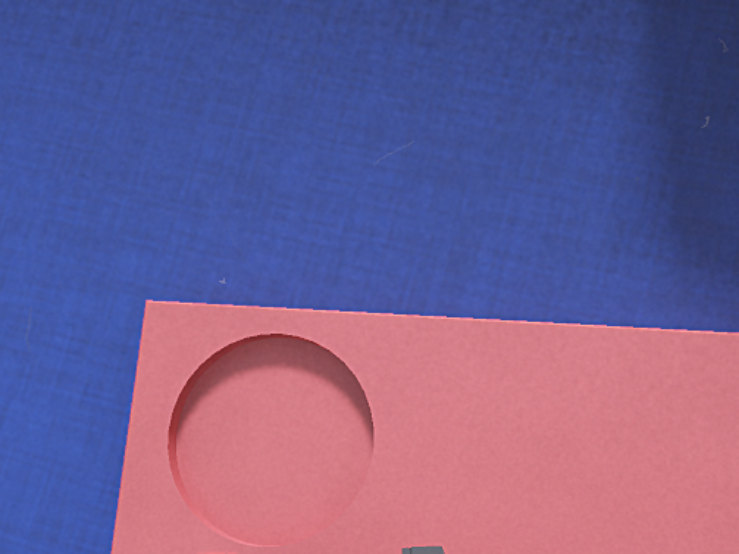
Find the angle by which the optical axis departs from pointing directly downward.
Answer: 18°
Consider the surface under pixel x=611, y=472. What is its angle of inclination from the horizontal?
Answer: 0°
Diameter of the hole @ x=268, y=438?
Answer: 2 inches
